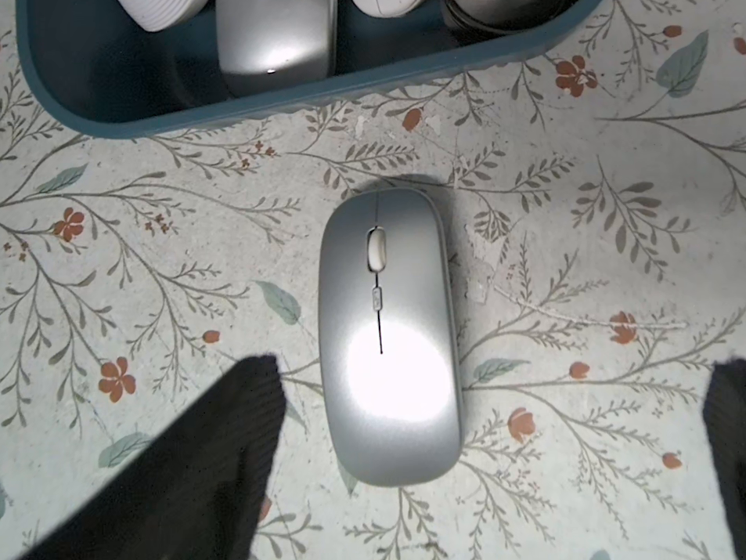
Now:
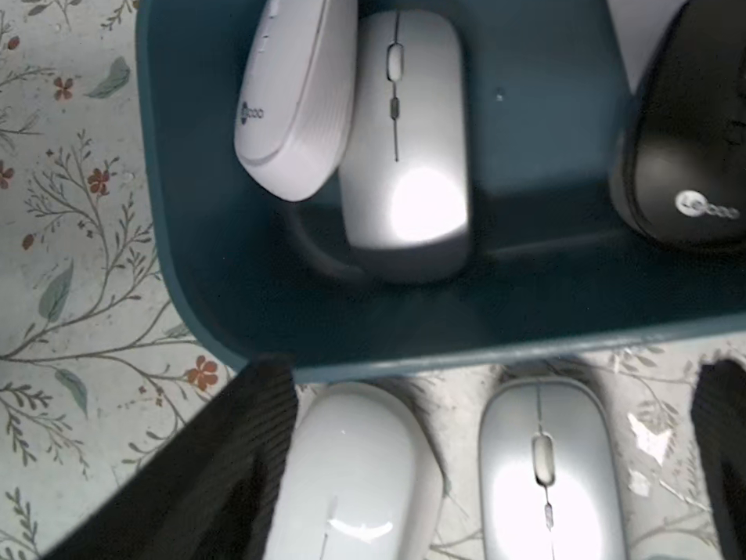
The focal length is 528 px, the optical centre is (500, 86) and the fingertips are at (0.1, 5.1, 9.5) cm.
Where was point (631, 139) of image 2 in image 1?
out of view
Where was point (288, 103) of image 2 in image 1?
out of view
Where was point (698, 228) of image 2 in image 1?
[500, 8]
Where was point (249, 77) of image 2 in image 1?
out of view
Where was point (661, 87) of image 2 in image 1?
out of view
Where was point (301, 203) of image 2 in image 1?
[173, 42]
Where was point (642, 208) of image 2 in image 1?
out of view
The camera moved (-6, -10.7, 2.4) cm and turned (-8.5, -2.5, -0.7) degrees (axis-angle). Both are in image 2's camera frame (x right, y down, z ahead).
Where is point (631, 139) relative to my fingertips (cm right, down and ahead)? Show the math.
Same point in image 1: out of view, so can't triangulate
Estimated depth ≈ 18.1 cm
Right of the camera = (x - centre x) · depth / focal length = (631 - 500) · 18.1 / 528 = 4.5 cm
Down from the camera = (y - centre y) · depth / focal length = (139 - 86) · 18.1 / 528 = 1.8 cm
Offset = (right, down, depth) - fingertips = (4.5, 1.8, 18.1) - (0.1, 5.1, 9.5) = (4.4, -3.3, 8.6) cm
Would the fingertips close on that exact spot? no
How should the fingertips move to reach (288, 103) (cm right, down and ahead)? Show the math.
Same point in image 1: out of view, so can't triangulate
Estimated depth ≈ 20.0 cm
Right of the camera = (x - centre x) · depth / focal length = (288 - 500) · 20.0 / 528 = -8.0 cm
Down from the camera = (y - centre y) · depth / focal length = (103 - 86) · 20.0 / 528 = 0.6 cm
Offset = (right, down, depth) - fingertips = (-8.0, 0.6, 20.0) - (0.1, 5.1, 9.5) = (-8.1, -4.5, 10.5) cm
Would the fingertips close on that exact spot? no
